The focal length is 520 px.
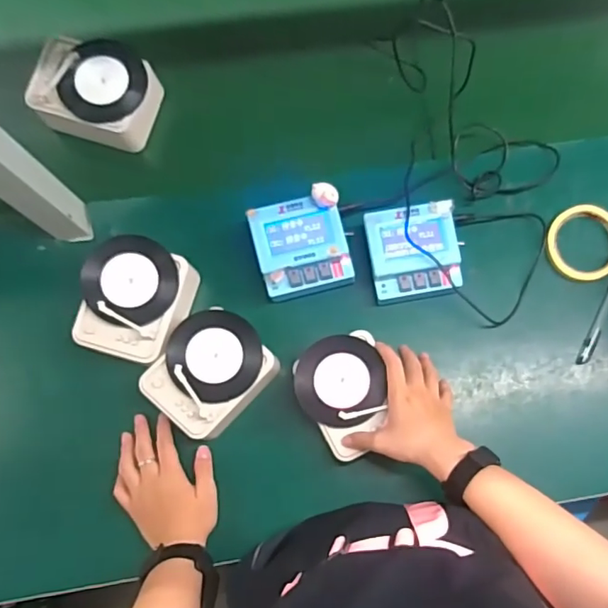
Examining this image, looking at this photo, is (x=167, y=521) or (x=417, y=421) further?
(x=167, y=521)

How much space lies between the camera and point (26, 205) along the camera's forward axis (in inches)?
24.69

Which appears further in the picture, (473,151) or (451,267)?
(473,151)

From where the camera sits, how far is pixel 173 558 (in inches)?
20.35

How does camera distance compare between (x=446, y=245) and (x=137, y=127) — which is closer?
(x=446, y=245)

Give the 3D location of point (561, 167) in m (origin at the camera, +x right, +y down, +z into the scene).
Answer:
(0.332, -0.166, 0.653)

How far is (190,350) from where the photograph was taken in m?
0.604

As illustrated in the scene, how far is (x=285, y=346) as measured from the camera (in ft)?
2.127

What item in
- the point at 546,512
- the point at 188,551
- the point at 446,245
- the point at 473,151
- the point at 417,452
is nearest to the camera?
the point at 546,512

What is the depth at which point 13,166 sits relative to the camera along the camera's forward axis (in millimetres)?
589

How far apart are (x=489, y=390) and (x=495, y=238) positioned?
0.188 meters

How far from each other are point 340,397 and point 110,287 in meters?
0.278

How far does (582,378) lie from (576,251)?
0.156 m

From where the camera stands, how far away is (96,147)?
2.546ft

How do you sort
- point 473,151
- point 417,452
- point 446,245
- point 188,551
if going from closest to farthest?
point 417,452, point 188,551, point 446,245, point 473,151

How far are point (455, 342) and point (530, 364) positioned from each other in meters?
0.095

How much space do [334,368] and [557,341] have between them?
0.896 feet

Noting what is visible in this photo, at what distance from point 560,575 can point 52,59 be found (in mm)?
774

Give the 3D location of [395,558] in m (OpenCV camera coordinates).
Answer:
(0.071, 0.195, 0.362)

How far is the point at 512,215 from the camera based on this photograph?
0.642 metres

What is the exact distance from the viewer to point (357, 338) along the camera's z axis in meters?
0.584

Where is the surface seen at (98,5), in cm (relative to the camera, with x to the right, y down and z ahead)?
(-27.2, -40.8, 92.8)

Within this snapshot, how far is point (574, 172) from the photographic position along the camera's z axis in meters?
0.652
